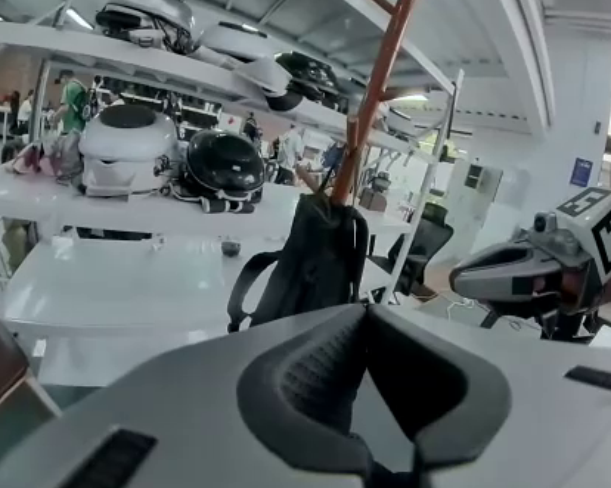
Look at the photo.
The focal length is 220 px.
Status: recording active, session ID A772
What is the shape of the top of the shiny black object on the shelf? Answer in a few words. Rounded, like a dome
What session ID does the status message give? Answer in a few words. A772
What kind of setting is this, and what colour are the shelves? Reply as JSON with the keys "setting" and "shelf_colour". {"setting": "indoor workspace", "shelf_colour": "white"}
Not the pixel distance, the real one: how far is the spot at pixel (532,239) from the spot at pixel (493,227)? 179.7 inches
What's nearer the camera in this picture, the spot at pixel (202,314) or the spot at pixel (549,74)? The spot at pixel (202,314)
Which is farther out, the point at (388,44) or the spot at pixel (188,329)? The spot at pixel (188,329)
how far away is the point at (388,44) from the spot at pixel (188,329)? 42.3 inches
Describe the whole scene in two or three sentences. A gripper with dark, curved jaws is in the foreground of a busy indoor workspace. Ahead of it are a black bag and white shelving that holds several rounded devices in white and black. People can be seen in the background on the left, and another grey device stands on the right.
